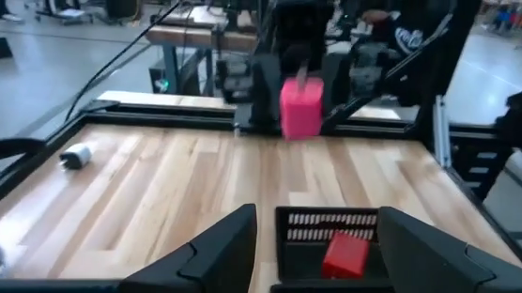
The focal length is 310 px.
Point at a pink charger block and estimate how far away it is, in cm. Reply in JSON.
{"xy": [300, 98], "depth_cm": 25.4}
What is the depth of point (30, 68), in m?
3.32
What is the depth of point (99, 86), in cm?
300.1
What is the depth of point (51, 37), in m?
4.12
